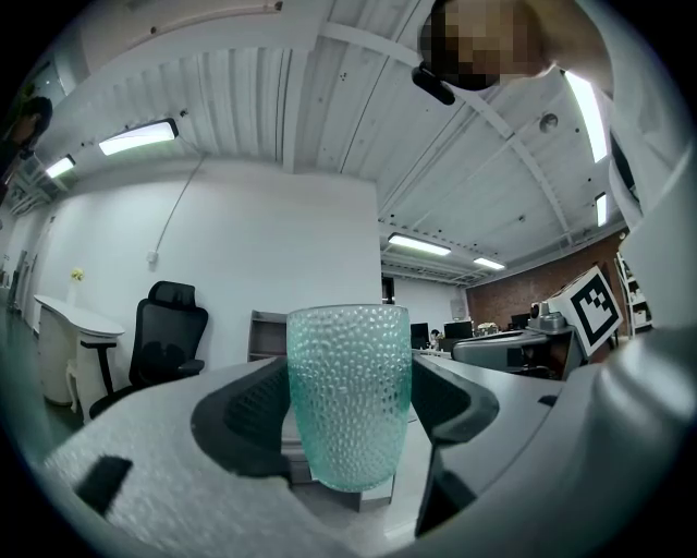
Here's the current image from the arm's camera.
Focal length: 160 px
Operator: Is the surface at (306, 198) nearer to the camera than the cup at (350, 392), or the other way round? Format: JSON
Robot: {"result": "cup at (350, 392)"}
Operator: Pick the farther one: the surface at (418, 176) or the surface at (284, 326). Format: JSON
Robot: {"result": "surface at (418, 176)"}
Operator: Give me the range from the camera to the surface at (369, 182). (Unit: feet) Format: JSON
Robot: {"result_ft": 5.9}
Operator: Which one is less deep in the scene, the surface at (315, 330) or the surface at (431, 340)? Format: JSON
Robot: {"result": "surface at (315, 330)"}
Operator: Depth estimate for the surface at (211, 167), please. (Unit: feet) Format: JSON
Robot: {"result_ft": 4.0}
